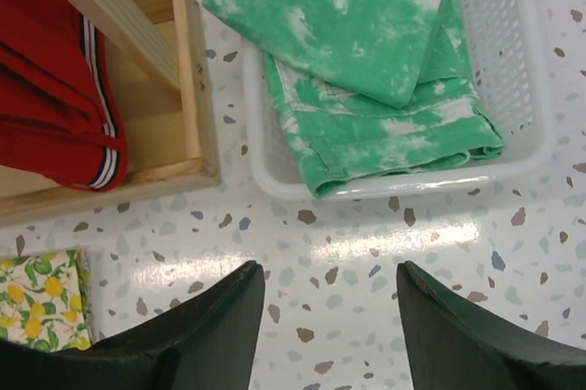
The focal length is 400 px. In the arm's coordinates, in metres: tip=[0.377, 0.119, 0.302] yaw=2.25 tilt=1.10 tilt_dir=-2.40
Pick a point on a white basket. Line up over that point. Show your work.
White basket: at (499, 0)
Where the gripper would land: (362, 297)
Error right in the picture ≈ 0.142 m
Error up in the picture ≈ 0.283 m
Picture right, in the arm's axes = (cos(yaw), sin(yaw)) = (cos(2.25), sin(2.25)) = (-0.628, 0.778)
Picture up, in the arm's axes = (-sin(yaw), cos(yaw)) = (-0.778, -0.628)
Move = error right × picture right + error up × picture up = 0.142 × (-0.628, 0.778) + 0.283 × (-0.778, -0.628) = (-0.309, -0.067) m
Goal = tip + move = (0.377, 0.119) + (-0.309, -0.067) = (0.068, 0.052) m
Length of the move = √((-0.309)² + (-0.067)²) = 0.316 m
Lined up to begin with (within 0.02 m)? 0.316 ≥ 0.02, so no
